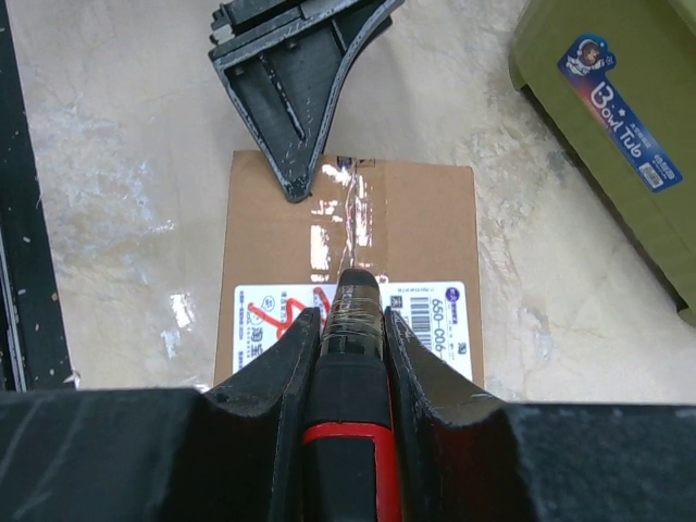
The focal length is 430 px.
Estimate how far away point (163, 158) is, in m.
0.340
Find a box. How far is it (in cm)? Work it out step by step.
Pixel: (397, 220)
Endpoints: (223, 267), (478, 268)
Span in the image = sqrt((478 - 223)^2 + (268 - 267)^2) = 255 px
Real span: about 14.3 cm
Distance = focal length * real span / span in the image = 430 * 14.3 / 255 = 24.1 cm
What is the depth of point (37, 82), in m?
0.342
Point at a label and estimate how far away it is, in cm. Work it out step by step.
Pixel: (588, 60)
Endpoints: (573, 42), (674, 184)
Span in the image = sqrt((674 - 573)^2 + (184 - 42)^2) = 174 px
Real span: about 12.0 cm
Distance = focal length * real span / span in the image = 430 * 12.0 / 174 = 29.7 cm
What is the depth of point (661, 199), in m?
0.301
